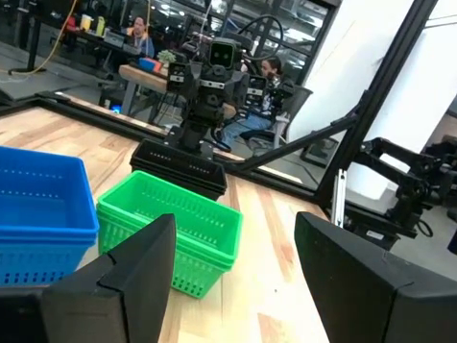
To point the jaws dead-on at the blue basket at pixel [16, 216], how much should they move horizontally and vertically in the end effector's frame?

left by 21.8 centimeters, then down by 10.4 centimeters

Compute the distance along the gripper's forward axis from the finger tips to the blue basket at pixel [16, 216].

20.2 centimeters

